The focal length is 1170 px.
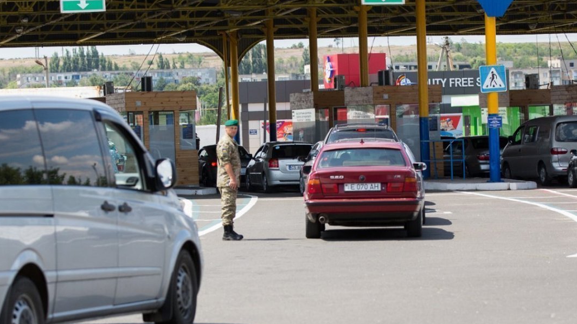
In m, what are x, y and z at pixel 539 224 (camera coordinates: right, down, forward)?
(4.16, 1.03, 19.39)

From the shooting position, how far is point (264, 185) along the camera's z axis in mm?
33827

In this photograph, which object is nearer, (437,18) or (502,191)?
(502,191)

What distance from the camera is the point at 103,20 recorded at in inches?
1732

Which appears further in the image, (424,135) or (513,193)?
(424,135)

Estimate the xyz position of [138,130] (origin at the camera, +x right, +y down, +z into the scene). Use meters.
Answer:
(-4.46, -0.93, 34.71)

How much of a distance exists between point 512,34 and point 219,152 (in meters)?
40.8

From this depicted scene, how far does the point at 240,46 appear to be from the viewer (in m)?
55.6

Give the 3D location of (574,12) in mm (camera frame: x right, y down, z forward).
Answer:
(11688, -6104, 47594)

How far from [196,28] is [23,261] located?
4319 cm

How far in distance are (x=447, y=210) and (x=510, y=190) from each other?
25.1 feet

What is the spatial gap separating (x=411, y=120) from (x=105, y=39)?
19682 mm

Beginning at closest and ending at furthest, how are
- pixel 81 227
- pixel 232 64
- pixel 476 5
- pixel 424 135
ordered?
1. pixel 81 227
2. pixel 424 135
3. pixel 476 5
4. pixel 232 64

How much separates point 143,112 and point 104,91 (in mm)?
6727

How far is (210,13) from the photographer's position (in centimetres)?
4745

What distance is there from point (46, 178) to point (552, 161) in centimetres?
2600

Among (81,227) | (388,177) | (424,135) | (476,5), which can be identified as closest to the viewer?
(81,227)

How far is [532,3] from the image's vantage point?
42756 mm

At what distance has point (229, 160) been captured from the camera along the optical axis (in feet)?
56.9

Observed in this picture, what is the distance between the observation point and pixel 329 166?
17.8 metres

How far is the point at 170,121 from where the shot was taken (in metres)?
35.2

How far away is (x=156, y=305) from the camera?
9.03 m

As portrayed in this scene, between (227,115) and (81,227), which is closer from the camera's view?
(81,227)
